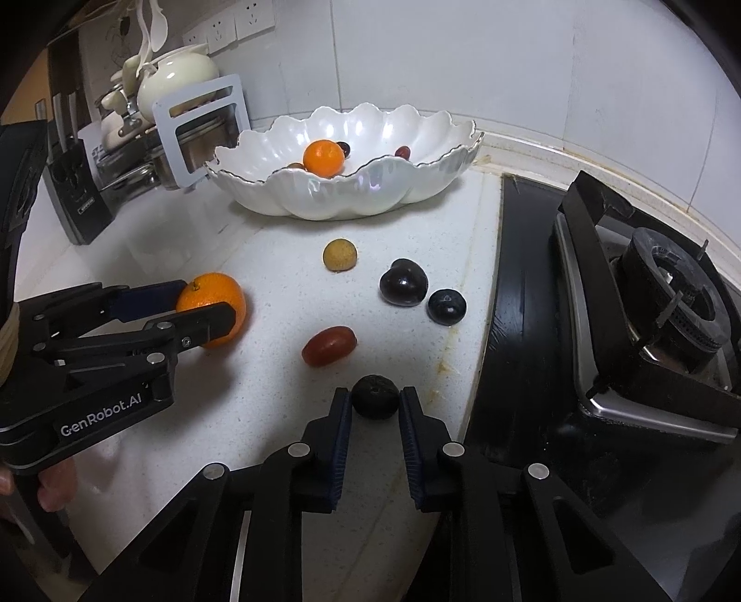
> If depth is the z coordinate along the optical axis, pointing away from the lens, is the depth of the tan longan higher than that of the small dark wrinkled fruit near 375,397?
yes
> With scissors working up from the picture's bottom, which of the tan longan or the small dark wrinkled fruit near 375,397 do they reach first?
the small dark wrinkled fruit
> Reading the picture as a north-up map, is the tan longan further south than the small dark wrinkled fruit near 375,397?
no
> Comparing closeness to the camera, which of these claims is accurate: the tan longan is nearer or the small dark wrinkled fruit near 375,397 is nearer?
the small dark wrinkled fruit is nearer
